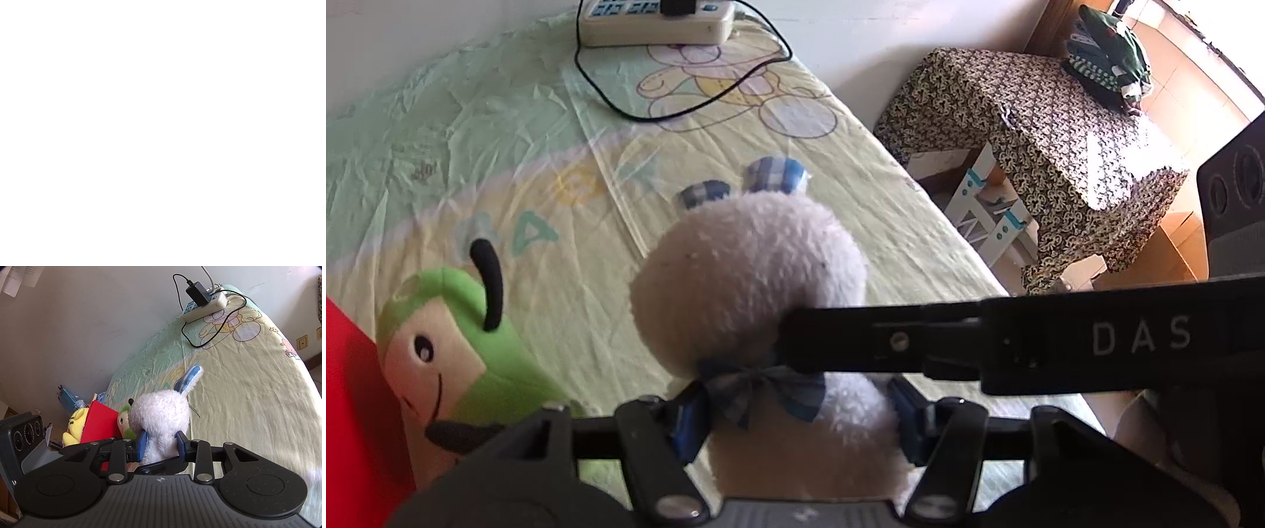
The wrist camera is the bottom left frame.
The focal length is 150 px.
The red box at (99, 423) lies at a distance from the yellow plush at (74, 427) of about 62 millimetres.
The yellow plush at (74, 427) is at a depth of 299 millimetres.
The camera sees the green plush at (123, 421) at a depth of 300 millimetres.
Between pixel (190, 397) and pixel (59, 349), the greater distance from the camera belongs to pixel (59, 349).
